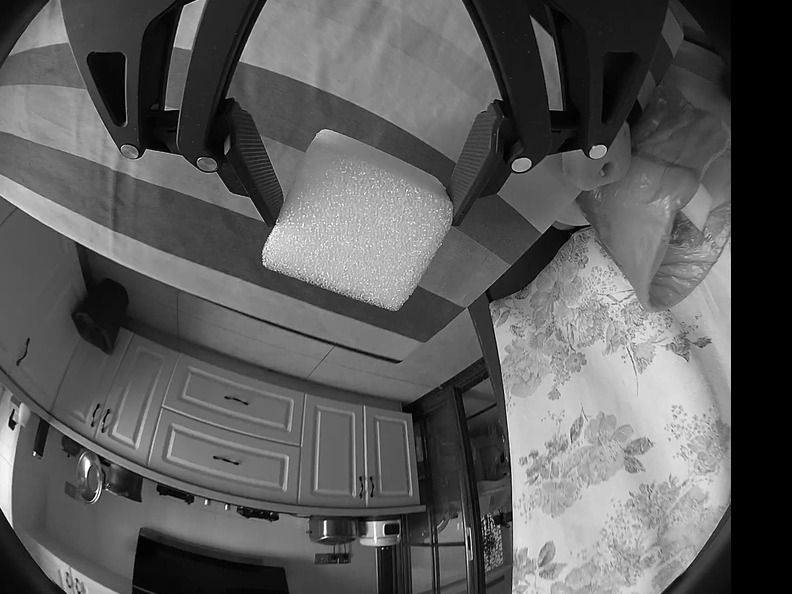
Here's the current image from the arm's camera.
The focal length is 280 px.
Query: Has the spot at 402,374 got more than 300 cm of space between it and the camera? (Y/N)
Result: N
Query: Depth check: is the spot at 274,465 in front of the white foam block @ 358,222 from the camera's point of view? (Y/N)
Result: N
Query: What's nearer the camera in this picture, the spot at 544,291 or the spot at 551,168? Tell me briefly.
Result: The spot at 551,168, it seems.
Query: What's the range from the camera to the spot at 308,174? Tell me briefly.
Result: That's 10 cm.
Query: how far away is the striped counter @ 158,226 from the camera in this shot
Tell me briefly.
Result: Somewhere near 19 cm.
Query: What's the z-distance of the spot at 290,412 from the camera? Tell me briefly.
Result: The spot at 290,412 sits about 140 cm away.
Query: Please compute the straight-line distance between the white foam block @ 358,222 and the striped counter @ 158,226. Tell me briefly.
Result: I get 20 cm.
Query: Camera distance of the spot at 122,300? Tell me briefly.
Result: Maybe 103 cm.
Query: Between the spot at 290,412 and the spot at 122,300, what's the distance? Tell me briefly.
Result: Approximately 107 cm.
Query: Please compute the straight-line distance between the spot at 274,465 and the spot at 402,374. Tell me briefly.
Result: My estimate is 88 cm.
